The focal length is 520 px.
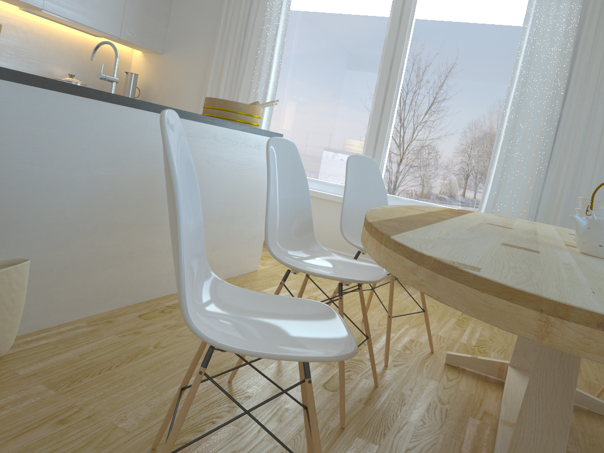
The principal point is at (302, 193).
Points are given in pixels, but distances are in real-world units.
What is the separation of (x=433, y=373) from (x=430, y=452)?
695mm

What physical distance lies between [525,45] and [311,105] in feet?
5.90

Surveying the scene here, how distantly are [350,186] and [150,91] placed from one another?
3.36 m

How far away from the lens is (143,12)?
4.87 m

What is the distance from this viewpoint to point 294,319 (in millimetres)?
1288

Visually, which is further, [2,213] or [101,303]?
[101,303]

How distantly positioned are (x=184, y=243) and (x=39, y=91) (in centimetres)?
99

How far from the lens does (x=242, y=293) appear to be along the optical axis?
137 cm

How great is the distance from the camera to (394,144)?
4.36m

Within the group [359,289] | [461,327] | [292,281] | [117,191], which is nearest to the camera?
[359,289]

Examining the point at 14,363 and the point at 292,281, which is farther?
the point at 292,281

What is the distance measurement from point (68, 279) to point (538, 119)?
10.6 feet

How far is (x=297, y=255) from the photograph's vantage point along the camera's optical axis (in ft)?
6.66

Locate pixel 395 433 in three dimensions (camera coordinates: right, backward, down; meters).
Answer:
(0.31, -1.74, 0.80)

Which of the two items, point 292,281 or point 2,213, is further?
point 292,281

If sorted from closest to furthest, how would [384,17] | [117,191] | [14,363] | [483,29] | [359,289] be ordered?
[14,363] → [359,289] → [117,191] → [483,29] → [384,17]

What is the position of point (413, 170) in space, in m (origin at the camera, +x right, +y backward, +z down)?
(0.92, -4.30, -0.19)

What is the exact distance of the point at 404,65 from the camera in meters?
4.32

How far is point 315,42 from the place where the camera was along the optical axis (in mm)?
4655

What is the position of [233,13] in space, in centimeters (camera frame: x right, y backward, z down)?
(-63, -482, -166)

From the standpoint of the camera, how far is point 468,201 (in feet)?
13.5

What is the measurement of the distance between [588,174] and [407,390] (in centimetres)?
239

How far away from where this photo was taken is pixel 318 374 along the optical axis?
209cm
